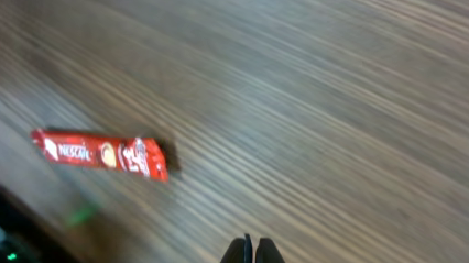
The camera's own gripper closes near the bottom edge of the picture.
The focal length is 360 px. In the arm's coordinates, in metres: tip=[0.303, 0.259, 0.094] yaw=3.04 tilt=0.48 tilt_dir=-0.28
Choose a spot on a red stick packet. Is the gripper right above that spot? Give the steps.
Red stick packet: at (132, 155)
Spot straight below the gripper: (347, 132)
Error right in the picture ≈ -0.143 m
Error up in the picture ≈ -0.040 m
Picture right, in the arm's axes = (cos(yaw), sin(yaw)) = (cos(3.04), sin(3.04)) = (-0.995, 0.101)
Picture up, in the arm's axes = (-sin(yaw), cos(yaw)) = (-0.101, -0.995)
Move = error right * picture right + error up * picture up = -0.143 * (-0.995, 0.101) + (-0.040) * (-0.101, -0.995) = (0.146, 0.025) m
Goal = tip + move = (0.303, 0.259) + (0.146, 0.025) = (0.449, 0.284) m
Distance to move = sqrt(0.146^2 + 0.025^2) = 0.148 m
Lined up (within 0.02 m)? 0.148 >= 0.02, so no
